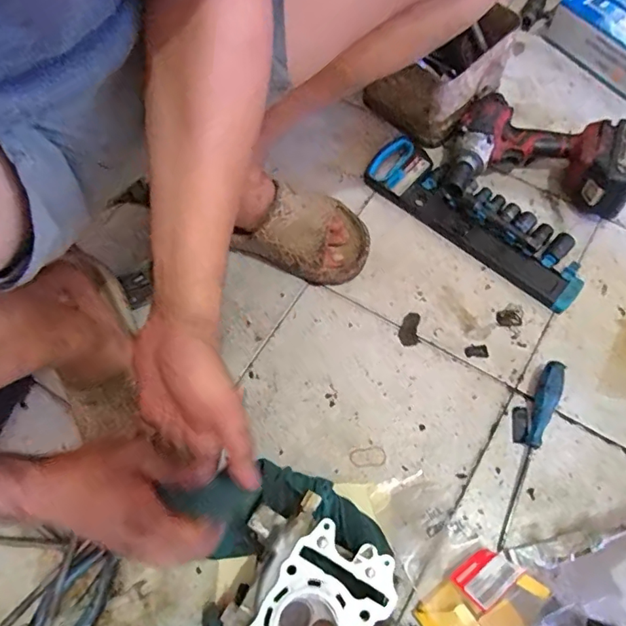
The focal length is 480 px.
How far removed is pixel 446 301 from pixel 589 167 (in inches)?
10.03

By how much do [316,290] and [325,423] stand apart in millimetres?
179

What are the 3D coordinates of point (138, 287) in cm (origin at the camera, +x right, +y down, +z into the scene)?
(-22.8, -3.0, 66.0)

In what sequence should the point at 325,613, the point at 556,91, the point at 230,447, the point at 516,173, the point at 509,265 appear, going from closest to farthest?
the point at 230,447, the point at 325,613, the point at 509,265, the point at 516,173, the point at 556,91

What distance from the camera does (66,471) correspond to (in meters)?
0.352

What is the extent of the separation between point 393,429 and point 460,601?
0.193 m

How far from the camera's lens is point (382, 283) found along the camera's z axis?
2.100ft

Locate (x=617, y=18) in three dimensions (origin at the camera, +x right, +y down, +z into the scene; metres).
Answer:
(0.457, -0.435, 0.726)

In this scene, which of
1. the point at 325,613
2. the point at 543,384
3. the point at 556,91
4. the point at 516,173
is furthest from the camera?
the point at 556,91

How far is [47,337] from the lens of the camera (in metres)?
0.404

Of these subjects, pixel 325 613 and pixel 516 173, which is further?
pixel 516 173

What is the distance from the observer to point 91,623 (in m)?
0.475

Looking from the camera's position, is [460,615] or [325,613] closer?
[325,613]

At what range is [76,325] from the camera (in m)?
0.450

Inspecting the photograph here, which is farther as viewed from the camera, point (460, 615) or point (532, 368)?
point (532, 368)

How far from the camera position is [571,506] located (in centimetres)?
49.9

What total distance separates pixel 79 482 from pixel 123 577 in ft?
0.725

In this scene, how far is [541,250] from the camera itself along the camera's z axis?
24.57 inches

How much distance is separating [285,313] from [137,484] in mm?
320

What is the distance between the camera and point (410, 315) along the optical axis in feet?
2.021

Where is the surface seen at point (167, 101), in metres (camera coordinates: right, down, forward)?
(-0.093, -0.136, 0.338)

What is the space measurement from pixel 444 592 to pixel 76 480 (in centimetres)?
36.6

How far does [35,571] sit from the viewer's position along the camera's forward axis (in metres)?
0.514
